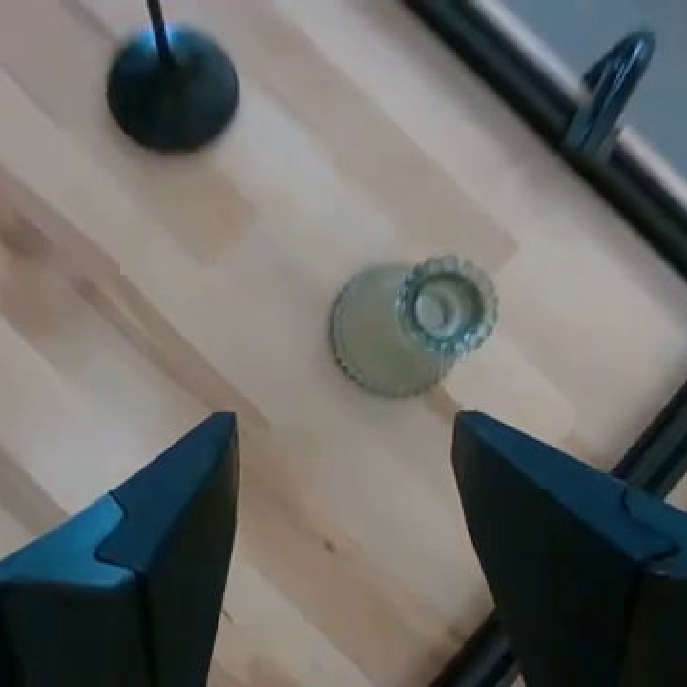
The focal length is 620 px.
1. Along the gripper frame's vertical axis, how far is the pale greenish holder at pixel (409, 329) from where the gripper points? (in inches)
1.0 down
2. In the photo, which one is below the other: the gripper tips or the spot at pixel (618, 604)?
the spot at pixel (618, 604)
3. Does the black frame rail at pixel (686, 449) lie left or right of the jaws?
right
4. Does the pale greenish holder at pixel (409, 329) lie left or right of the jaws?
right
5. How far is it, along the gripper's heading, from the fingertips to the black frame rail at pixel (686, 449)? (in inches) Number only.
6.9
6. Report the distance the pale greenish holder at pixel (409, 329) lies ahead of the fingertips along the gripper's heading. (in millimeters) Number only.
134
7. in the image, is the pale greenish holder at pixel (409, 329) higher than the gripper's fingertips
yes
